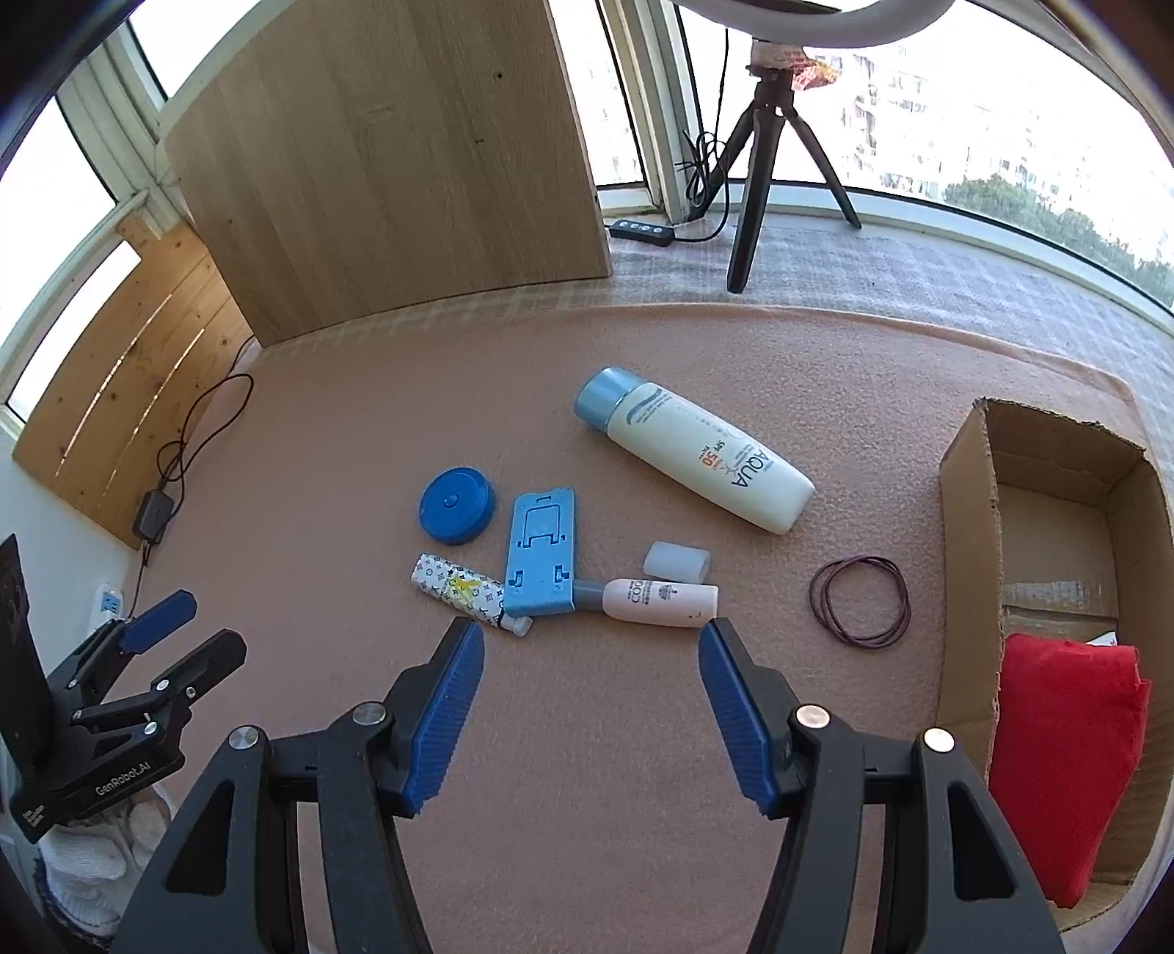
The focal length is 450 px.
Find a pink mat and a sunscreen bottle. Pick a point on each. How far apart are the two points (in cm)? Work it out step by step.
Pink mat: pixel (588, 734), depth ≈ 20.3 cm
Sunscreen bottle: pixel (698, 459), depth ≈ 23.7 cm
Gap in the image plane ≈ 14.9 cm
Depth gap = 23.7 - 20.3 = 3.4 cm
Total distance = sqrt(gap in the image plane^2 + depth gap^2) = sqrt(14.9^2 + 3.4^2) = 15.3 cm
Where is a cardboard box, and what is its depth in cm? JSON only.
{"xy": [969, 558], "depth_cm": 15.4}
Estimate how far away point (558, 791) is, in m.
0.19
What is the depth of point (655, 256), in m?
0.38
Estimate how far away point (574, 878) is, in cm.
16.6
